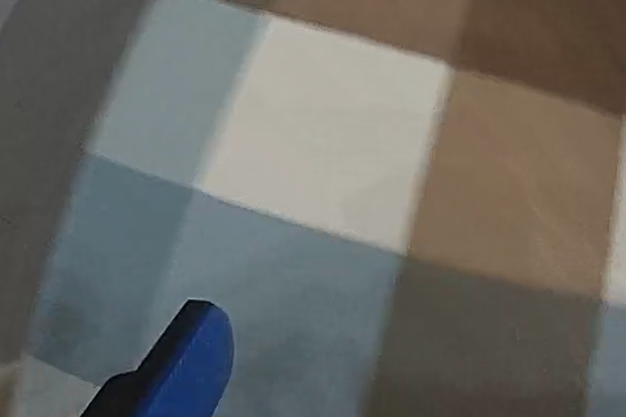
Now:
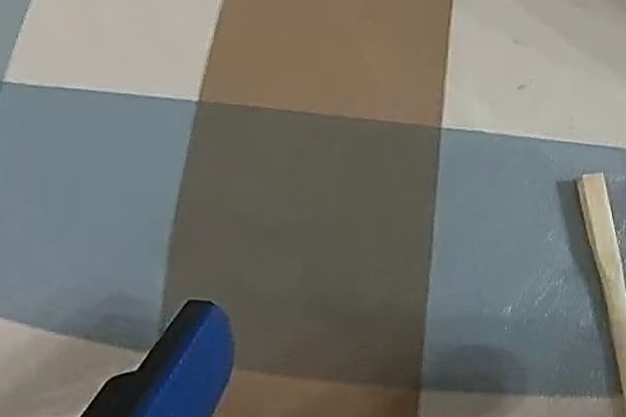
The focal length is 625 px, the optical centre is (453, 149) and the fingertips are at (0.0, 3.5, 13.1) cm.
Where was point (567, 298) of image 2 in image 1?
out of view
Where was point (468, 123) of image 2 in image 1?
[623, 300]
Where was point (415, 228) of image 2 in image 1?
[574, 383]
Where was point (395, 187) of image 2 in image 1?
[562, 348]
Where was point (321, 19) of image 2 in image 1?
[511, 193]
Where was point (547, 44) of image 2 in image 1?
out of view
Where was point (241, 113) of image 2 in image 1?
[441, 270]
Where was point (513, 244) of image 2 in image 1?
out of view
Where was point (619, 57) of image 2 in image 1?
out of view
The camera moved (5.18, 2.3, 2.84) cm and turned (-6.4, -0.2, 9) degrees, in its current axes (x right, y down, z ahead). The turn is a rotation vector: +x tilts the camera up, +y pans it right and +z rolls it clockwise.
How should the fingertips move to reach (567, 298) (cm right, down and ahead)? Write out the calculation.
In image 1: out of view, so can't triangulate
Estimated depth ≈ 14.2 cm
Right of the camera ≈ 2.7 cm
Down from the camera ≈ 3.5 cm
Offset = (right, down, depth) − fingertips = (2.7, 3.5, 14.2) − (0.0, 3.5, 13.1) = (2.7, 0.0, 1.1) cm
Would the fingertips close on that exact spot? maybe
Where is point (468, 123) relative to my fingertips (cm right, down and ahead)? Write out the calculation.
In image 1: (623, 300)
Lens distortion: small
With the camera's turn undone = (623, 300) rotated by (6.4, 0.2, -9) degrees = (638, 200)
Shift in x = 638 − 468 = 170 px
Pixels from centre = 638 − 453 = 185 px
Depth = (focal length × move right − pixels from centre × move ahead) ÷ shift = (625 × 5.18 − 185 × 2.84) ÷ 170 = (3237.5 − 525.4) ÷ 170 = 2712.1 ÷ 170 = 16.0 cm
Right of the camera = (x − centre x) × depth ÷ focal length = (468 − 453) × 16.0 ÷ 625 = 0.4 cm
Down from the camera = (y − centre y) × depth ÷ focal length = (123 − 149) × 16.0 ÷ 625 = -0.7 cm
Offset = (right, down, depth) − fingertips = (0.4, -0.7, 16.0) − (0.0, 3.5, 13.1) = (0.4, -4.2, 2.9) cm
Would the fingertips close on that exact spot? no
